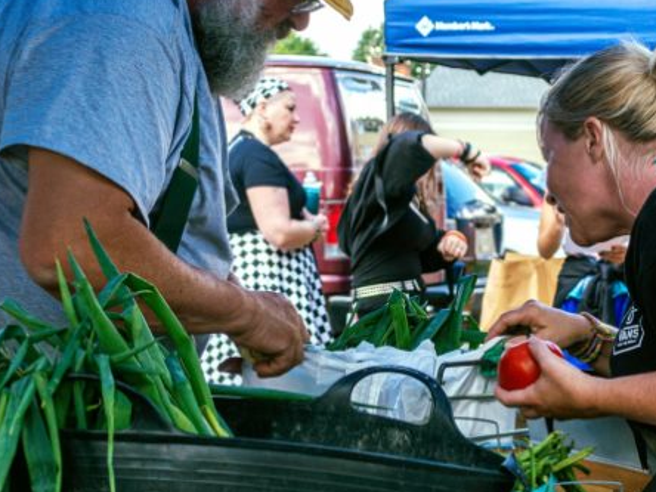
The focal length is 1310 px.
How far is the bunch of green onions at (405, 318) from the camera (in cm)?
271.1
